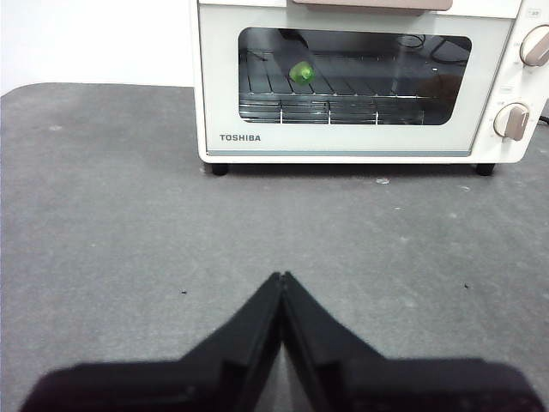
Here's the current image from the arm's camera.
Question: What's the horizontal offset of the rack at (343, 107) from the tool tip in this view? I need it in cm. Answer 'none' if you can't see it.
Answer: Right: 6.3 cm

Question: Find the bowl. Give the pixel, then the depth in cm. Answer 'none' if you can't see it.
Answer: none

